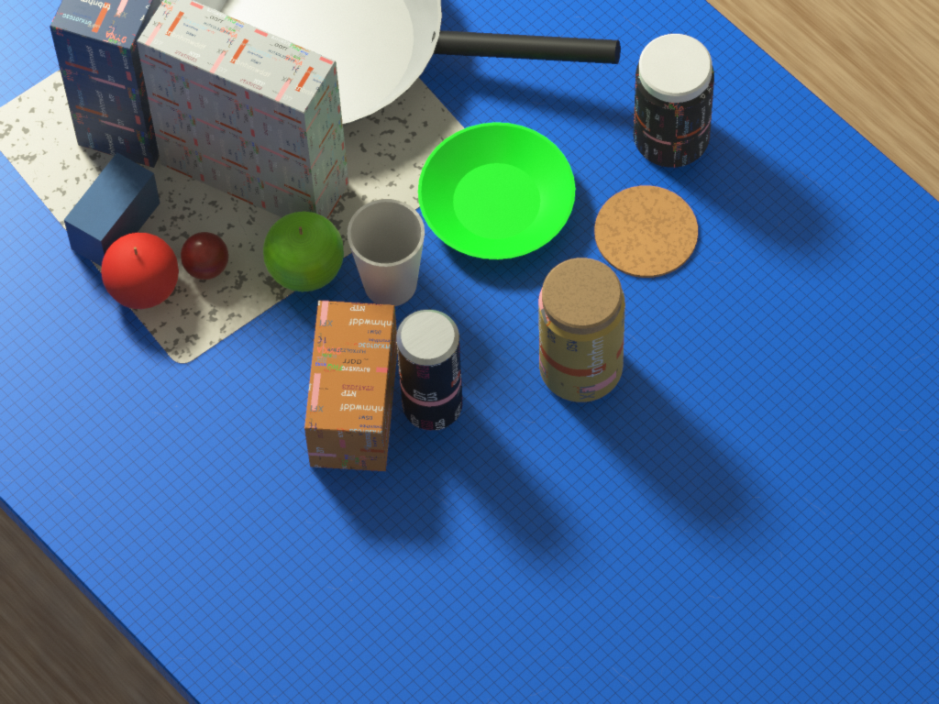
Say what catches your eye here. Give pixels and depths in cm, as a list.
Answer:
- block (112, 208): 311.1 cm
- jar (673, 101): 307.8 cm

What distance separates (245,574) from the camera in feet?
9.869

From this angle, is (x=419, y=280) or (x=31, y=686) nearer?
(x=419, y=280)

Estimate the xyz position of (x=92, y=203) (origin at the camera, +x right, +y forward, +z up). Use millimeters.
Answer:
(-335, 3114, 132)

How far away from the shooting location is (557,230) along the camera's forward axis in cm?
312.6

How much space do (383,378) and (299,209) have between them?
212 millimetres

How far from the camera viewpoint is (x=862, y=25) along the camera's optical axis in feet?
13.246

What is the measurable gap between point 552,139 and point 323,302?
0.298 m

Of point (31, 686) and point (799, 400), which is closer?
point (799, 400)

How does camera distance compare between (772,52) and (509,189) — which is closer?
(509,189)

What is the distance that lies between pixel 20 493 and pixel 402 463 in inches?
13.08

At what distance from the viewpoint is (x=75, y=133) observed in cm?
318.5

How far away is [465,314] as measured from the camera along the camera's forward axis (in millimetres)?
3118

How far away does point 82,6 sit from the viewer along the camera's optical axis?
3032 millimetres

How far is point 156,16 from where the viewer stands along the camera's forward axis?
3016 mm

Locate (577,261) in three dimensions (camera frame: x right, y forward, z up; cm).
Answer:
(9.1, 297.8, 7.7)

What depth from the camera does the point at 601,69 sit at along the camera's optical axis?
3231 mm

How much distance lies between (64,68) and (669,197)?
1.815 feet
